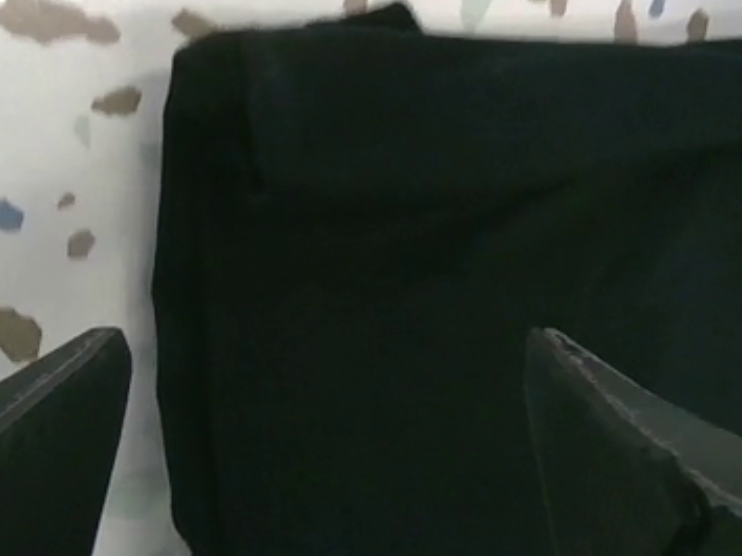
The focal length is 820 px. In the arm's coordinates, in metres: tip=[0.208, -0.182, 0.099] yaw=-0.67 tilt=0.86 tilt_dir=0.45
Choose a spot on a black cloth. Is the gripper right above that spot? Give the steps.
Black cloth: pixel (389, 197)
Where the gripper would land: (201, 276)
Offset right in the picture ≈ 0.050 m
Offset up in the picture ≈ 0.021 m
Picture right, in the arm's axes = (cos(yaw), sin(yaw)) = (cos(-0.67), sin(-0.67)) = (0.784, -0.621)
Picture up, in the arm's axes = (-sin(yaw), cos(yaw)) = (0.621, 0.784)
Move = offset right × picture right + offset up × picture up = 0.050 × (0.784, -0.621) + 0.021 × (0.621, 0.784) = (0.052, -0.015) m
Target = tip + move = (0.208, -0.182) + (0.052, -0.015) = (0.260, -0.197) m
Length of the move = √(0.052² + (-0.015)²) = 0.054 m
Lined up (within 0.02 m)? 0.054 ≥ 0.02, so no
